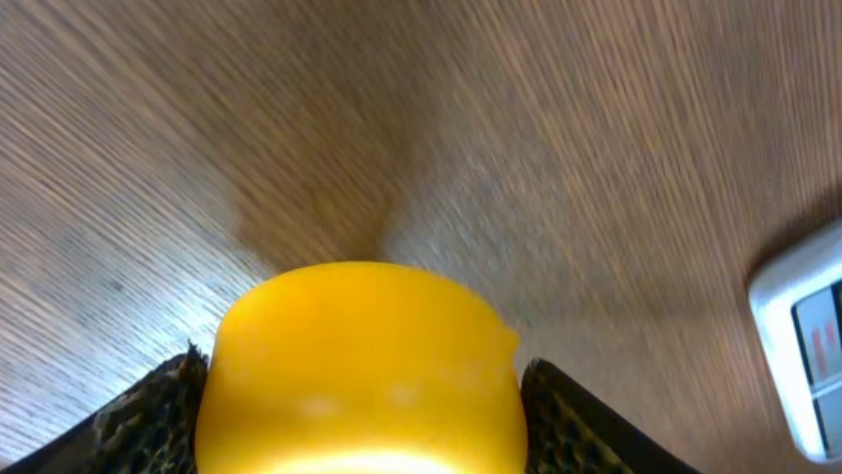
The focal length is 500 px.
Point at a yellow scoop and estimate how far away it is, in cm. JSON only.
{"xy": [362, 392], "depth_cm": 7.5}
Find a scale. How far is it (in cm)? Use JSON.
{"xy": [806, 285], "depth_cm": 17.0}
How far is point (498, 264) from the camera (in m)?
0.152
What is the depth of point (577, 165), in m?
0.142
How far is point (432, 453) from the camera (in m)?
0.075
